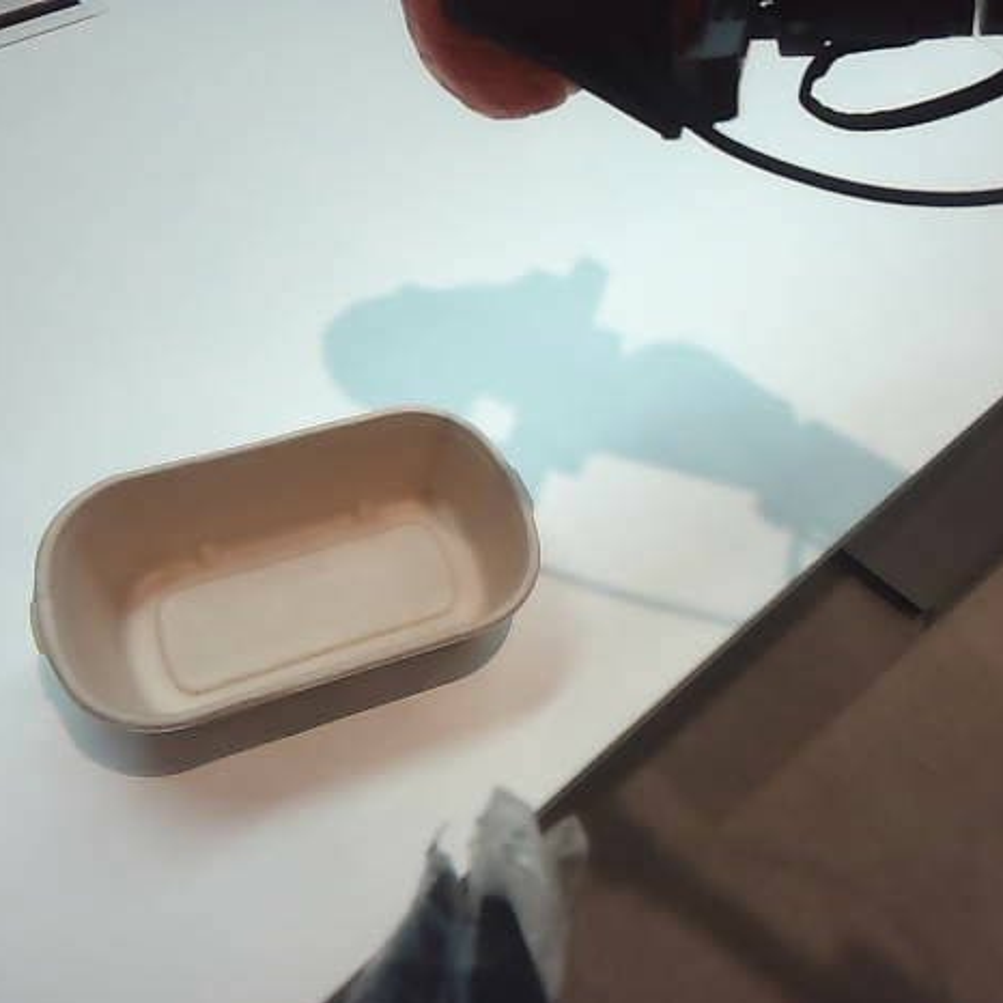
Query: What's the physical length of the beige lunchbox, in cm? Round it. Write numbers in words.
Result: nineteen centimetres
Query: The beige lunchbox less wide than 5 centimetres?
Result: no
Query: Please identify which of the orange and the beige lunchbox is nearest the camera.
Result: the orange
